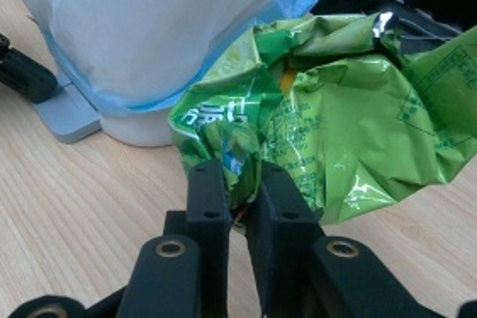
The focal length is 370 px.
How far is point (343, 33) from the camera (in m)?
0.120
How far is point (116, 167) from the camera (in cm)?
27.9
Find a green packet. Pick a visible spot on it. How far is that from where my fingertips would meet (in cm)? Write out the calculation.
Where the fingertips would meet: pixel (227, 196), depth ~ 11.2 cm
Green packet: pixel (372, 118), depth ~ 12.3 cm
Forward = object depth - fingertip depth = 12.3 - 11.2 = 1.1 cm
Right of the fingertips ~ 4.9 cm
Down from the fingertips ~ -2.5 cm
Distance = sqrt(forward**2 + right**2 + down**2) = sqrt(1.1**2 + 4.9**2 + (-2.5)**2) = 5.6 cm
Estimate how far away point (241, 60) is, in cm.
12.2
